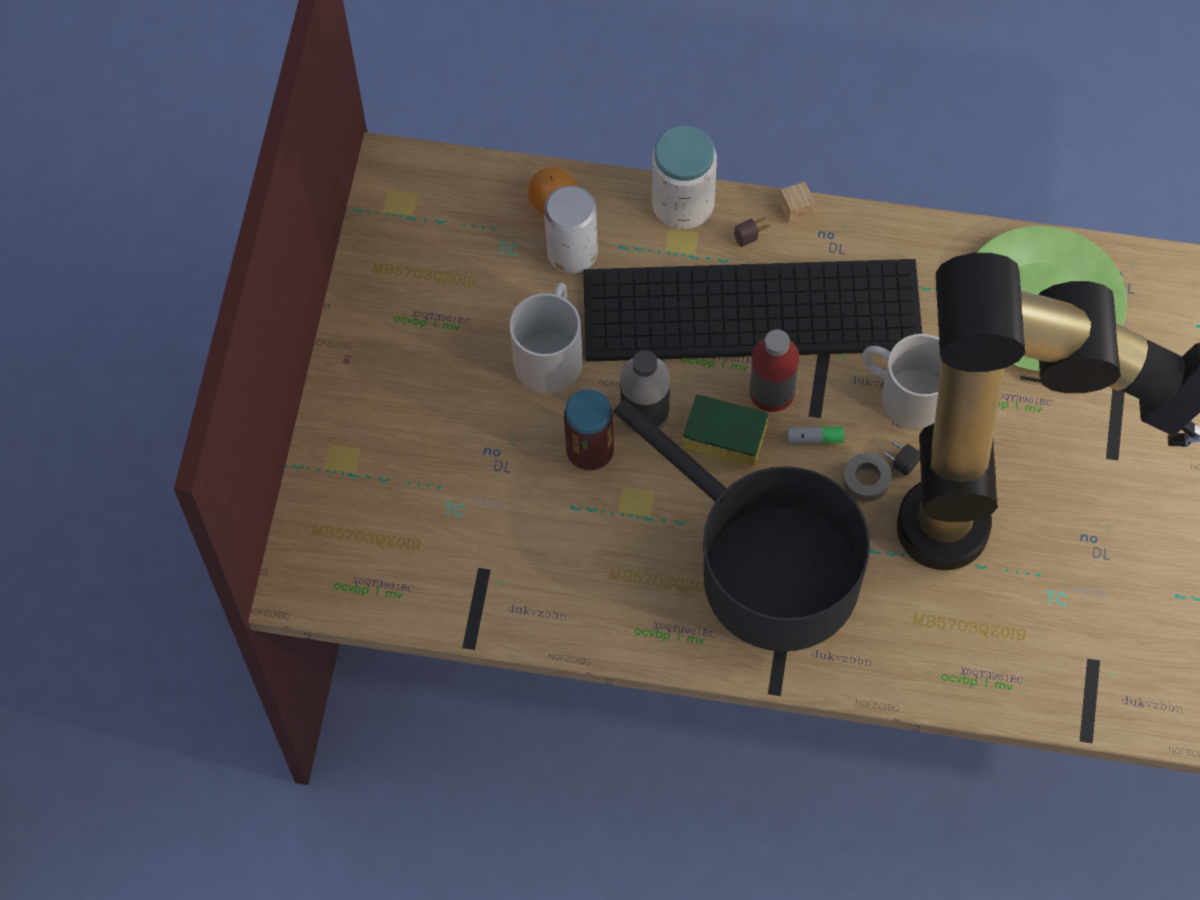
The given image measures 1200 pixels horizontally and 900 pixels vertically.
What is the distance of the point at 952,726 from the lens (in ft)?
10.233

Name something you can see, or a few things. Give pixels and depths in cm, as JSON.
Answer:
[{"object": "pot", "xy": [774, 548], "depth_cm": 321.5}, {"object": "jar", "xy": [683, 177], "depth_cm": 329.0}]

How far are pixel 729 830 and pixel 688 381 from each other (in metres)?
0.763

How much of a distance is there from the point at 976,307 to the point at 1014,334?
4.8 cm

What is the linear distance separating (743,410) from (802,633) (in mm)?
316

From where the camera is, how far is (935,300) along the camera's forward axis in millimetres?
3360

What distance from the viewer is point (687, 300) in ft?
10.981

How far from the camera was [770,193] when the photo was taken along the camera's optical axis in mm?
3431

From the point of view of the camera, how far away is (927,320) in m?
3.348

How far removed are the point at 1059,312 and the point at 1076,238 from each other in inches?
24.97

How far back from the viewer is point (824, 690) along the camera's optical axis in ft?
10.304

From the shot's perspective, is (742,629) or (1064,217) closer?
(742,629)

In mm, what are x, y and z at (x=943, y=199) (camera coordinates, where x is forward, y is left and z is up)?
(4161, -553, 403)

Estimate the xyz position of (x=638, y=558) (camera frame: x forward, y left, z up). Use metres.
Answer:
(3.217, -0.048, -0.135)

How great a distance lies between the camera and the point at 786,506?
3.235 meters

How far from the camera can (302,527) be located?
3.241m

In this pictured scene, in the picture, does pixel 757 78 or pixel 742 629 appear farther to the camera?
pixel 757 78
